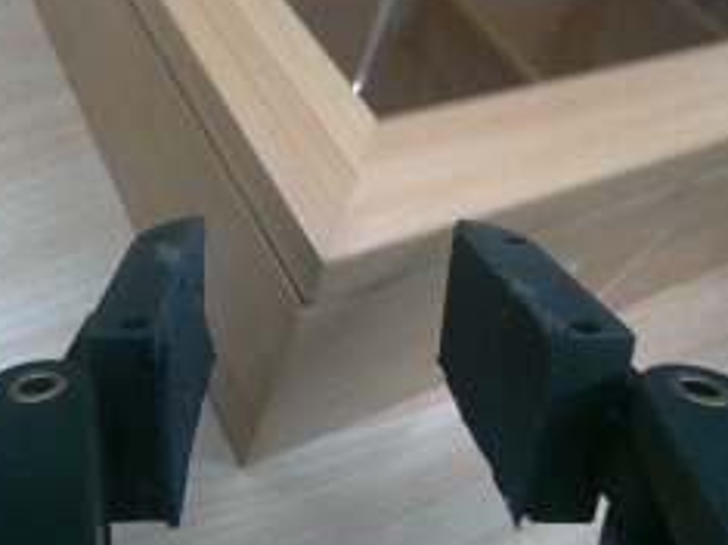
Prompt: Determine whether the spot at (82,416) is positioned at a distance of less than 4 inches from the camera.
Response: yes

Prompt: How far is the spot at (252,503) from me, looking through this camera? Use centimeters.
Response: ~15.9 centimeters

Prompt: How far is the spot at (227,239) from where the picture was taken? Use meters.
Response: ~0.118 meters

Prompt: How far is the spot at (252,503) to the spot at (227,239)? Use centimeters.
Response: ~7.3 centimeters

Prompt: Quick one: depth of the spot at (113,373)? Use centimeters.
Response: ~7.1 centimeters

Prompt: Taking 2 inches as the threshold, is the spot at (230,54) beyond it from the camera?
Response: yes

